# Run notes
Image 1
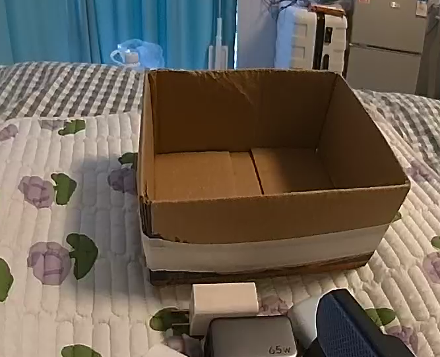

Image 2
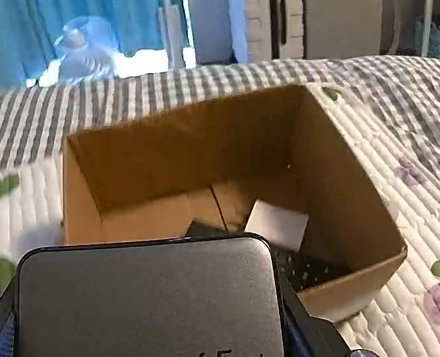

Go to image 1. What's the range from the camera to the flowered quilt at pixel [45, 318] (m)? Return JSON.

{"answer_m": 0.280}

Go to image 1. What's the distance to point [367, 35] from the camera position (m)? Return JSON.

{"answer_m": 1.710}

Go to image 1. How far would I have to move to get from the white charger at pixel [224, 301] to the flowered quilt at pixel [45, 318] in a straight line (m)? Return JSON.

{"answer_m": 0.138}

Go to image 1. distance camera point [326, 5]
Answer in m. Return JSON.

{"answer_m": 1.687}

